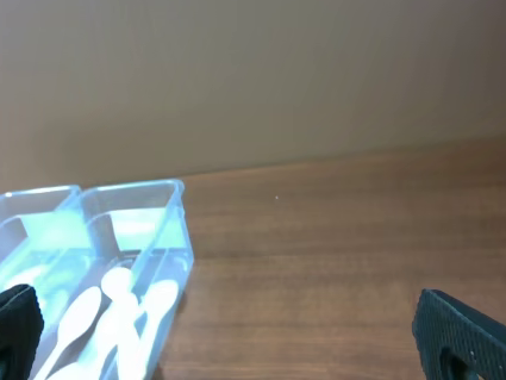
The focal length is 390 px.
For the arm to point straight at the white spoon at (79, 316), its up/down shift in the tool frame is 22.8 cm down.
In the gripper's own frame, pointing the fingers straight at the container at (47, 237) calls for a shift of 21.6 cm left and 19.7 cm down.
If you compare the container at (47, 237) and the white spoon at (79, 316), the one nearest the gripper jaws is the white spoon.
